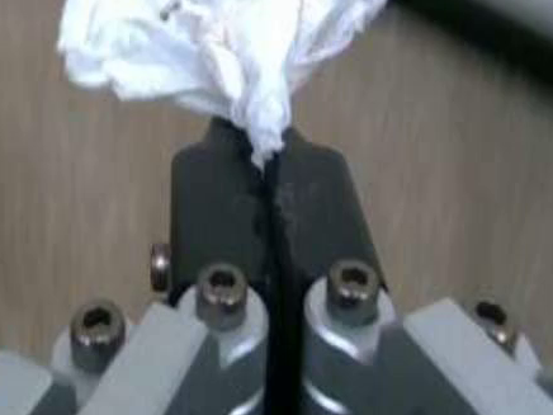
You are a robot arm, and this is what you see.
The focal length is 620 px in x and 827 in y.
**Question:** Can you estimate how far the spot at x=405, y=138 is from the spot at x=367, y=286 (cm)? Answer in a sentence.
**Answer:** The actual distance between the spot at x=367, y=286 and the spot at x=405, y=138 is close to 42.9 cm.

**Question:** Can you estimate how far the spot at x=324, y=237 is from the spot at x=121, y=173 (cm)? Answer in a sentence.
**Answer:** The actual distance between the spot at x=121, y=173 and the spot at x=324, y=237 is close to 30.4 cm.

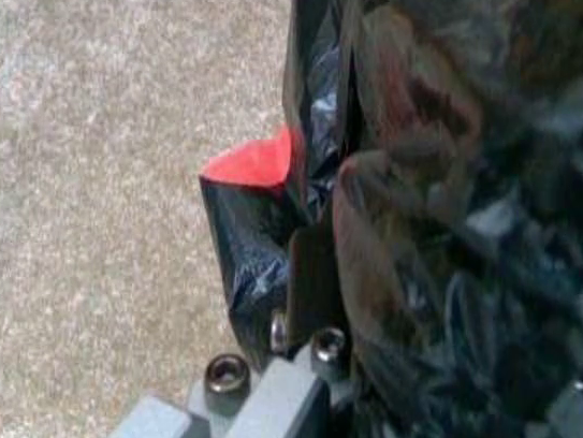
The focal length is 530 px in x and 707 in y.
**Question:** Can you estimate how far the spot at x=60, y=319 is from the spot at x=216, y=84 (cm)? Answer in a sentence.
**Answer:** The actual distance between the spot at x=216, y=84 and the spot at x=60, y=319 is close to 15.7 cm.

**Question:** Can you estimate how far the spot at x=216, y=38 is from the spot at x=215, y=72 (cm)? Answer in a sentence.
**Answer:** The actual distance between the spot at x=215, y=72 and the spot at x=216, y=38 is close to 2.2 cm.

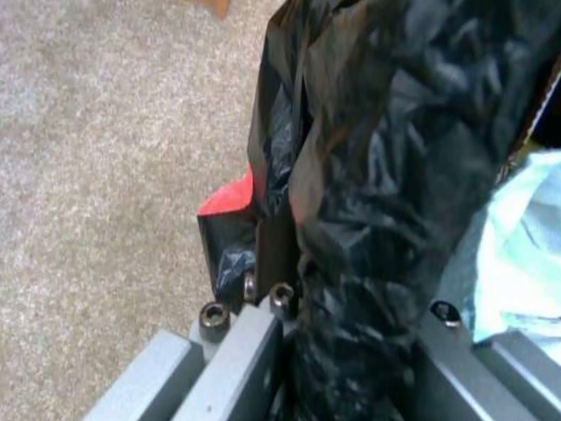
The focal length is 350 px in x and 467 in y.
**Question:** Can you estimate how far the trash bin at x=388, y=169 is from the spot at x=203, y=46 (cm)? Answer in a sentence.
**Answer:** The actual distance between the spot at x=203, y=46 and the trash bin at x=388, y=169 is close to 44.1 cm.

**Question:** Can you estimate how far the spot at x=15, y=46 is from the spot at x=170, y=61 (cm)? Answer in a sentence.
**Answer:** The actual distance between the spot at x=170, y=61 and the spot at x=15, y=46 is close to 18.2 cm.

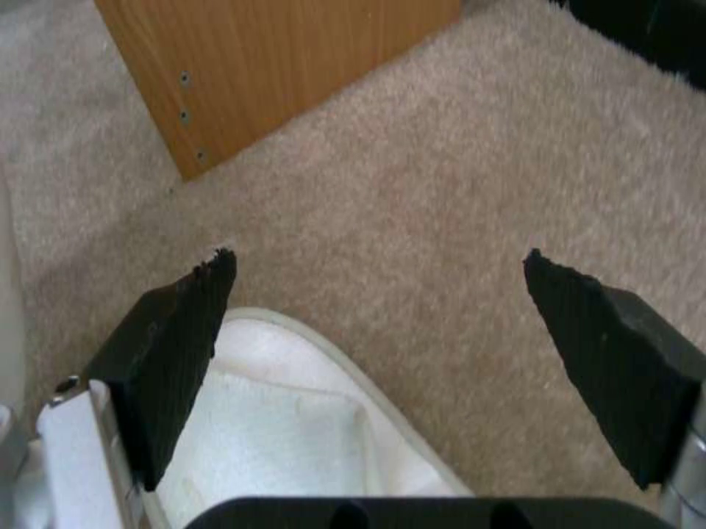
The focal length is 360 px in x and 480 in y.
**Question:** Can you estimate how far the wooden nightstand at x=279, y=67 is from the spot at x=596, y=351 (cm)? Answer in a sentence.
**Answer:** The actual distance between the spot at x=596, y=351 and the wooden nightstand at x=279, y=67 is close to 29.1 cm.

**Question:** Can you estimate how far the spot at x=240, y=204 is from the spot at x=23, y=197 (cm)? Answer in a sentence.
**Answer:** The actual distance between the spot at x=23, y=197 and the spot at x=240, y=204 is close to 20.4 cm.

